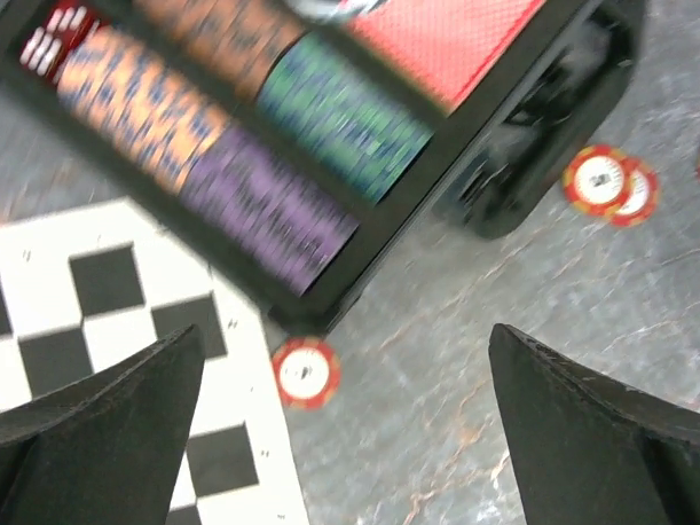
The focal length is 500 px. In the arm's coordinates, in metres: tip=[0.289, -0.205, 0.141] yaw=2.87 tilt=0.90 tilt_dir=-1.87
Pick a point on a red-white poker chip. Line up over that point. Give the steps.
Red-white poker chip: pixel (306, 363)
Going straight down, the gripper lands at: (341, 322)
Offset right in the picture ~ -0.019 m
Offset up in the picture ~ -0.027 m
Picture right, in the arm's axes = (cos(yaw), sin(yaw)) = (cos(2.87), sin(2.87)) = (-0.963, 0.268)
Picture up, in the arm's axes = (-sin(yaw), cos(yaw)) = (-0.268, -0.963)
Move = offset right * picture right + offset up * picture up = -0.019 * (-0.963, 0.268) + (-0.027) * (-0.268, -0.963) = (0.026, 0.021) m
Target = tip + move = (0.289, -0.205) + (0.026, 0.021) = (0.315, -0.184) m
Length of the move = sqrt(0.026**2 + 0.021**2) = 0.033 m
Lined up to begin with (within 0.02 m)? 0.033 >= 0.02, so no
